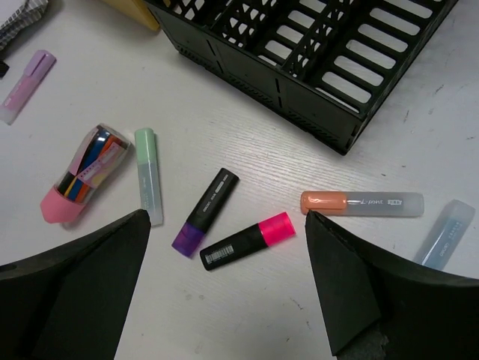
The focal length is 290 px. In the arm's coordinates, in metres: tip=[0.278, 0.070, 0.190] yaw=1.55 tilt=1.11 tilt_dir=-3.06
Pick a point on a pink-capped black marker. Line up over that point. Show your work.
Pink-capped black marker: at (247, 241)
Going straight down, the gripper lands at: (264, 233)
Offset right in the picture ≈ -0.019 m
Offset up in the picture ≈ -0.008 m
Picture right, in the arm's axes = (cos(yaw), sin(yaw)) = (cos(1.55), sin(1.55)) = (0.021, 1.000)
Picture up, in the arm's axes = (-sin(yaw), cos(yaw)) = (-1.000, 0.021)
Move = offset right × picture right + offset up × picture up = -0.019 × (0.021, 1.000) + (-0.008) × (-1.000, 0.021) = (0.008, -0.019) m
Target = tip + move = (0.278, 0.070) + (0.008, -0.019) = (0.286, 0.051) m
Distance to move = √(0.008² + (-0.019)²) = 0.021 m
Lined up already (within 0.02 m)? 0.021 ≥ 0.02, so no
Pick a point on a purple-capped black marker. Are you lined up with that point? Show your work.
Purple-capped black marker: at (206, 212)
Going straight down, the gripper lands at: (264, 233)
Offset right in the picture ≈ -0.064 m
Offset up in the picture ≈ 0.023 m
Picture right, in the arm's axes = (cos(yaw), sin(yaw)) = (cos(1.55), sin(1.55)) = (0.021, 1.000)
Picture up, in the arm's axes = (-sin(yaw), cos(yaw)) = (-1.000, 0.021)
Move = offset right × picture right + offset up × picture up = -0.064 × (0.021, 1.000) + 0.023 × (-1.000, 0.021) = (-0.024, -0.064) m
Target = tip + move = (0.278, 0.070) + (-0.024, -0.064) = (0.254, 0.006) m
Distance to move = √((-0.024)² + (-0.064)²) = 0.068 m
Lined up (within 0.02 m)? 0.068 ≥ 0.02, so no
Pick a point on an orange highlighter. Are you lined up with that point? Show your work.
Orange highlighter: at (361, 203)
Going straight down, the gripper lands at: (264, 233)
Offset right in the picture ≈ 0.097 m
Offset up in the picture ≈ 0.029 m
Picture right, in the arm's axes = (cos(yaw), sin(yaw)) = (cos(1.55), sin(1.55)) = (0.021, 1.000)
Picture up, in the arm's axes = (-sin(yaw), cos(yaw)) = (-1.000, 0.021)
Move = offset right × picture right + offset up × picture up = 0.097 × (0.021, 1.000) + 0.029 × (-1.000, 0.021) = (-0.027, 0.098) m
Target = tip + move = (0.278, 0.070) + (-0.027, 0.098) = (0.251, 0.168) m
Distance to move = √((-0.027)² + 0.098²) = 0.102 m
Lined up (within 0.02 m)? 0.102 ≥ 0.02, so no
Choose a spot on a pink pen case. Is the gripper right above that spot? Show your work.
Pink pen case: at (78, 184)
Going straight down, the gripper lands at: (264, 233)
Offset right in the picture ≈ -0.212 m
Offset up in the picture ≈ 0.056 m
Picture right, in the arm's axes = (cos(yaw), sin(yaw)) = (cos(1.55), sin(1.55)) = (0.021, 1.000)
Picture up, in the arm's axes = (-sin(yaw), cos(yaw)) = (-1.000, 0.021)
Move = offset right × picture right + offset up × picture up = -0.212 × (0.021, 1.000) + 0.056 × (-1.000, 0.021) = (-0.060, -0.211) m
Target = tip + move = (0.278, 0.070) + (-0.060, -0.211) = (0.218, -0.141) m
Distance to move = √((-0.060)² + (-0.211)²) = 0.219 m
Lined up (within 0.02 m)? 0.219 ≥ 0.02, so no
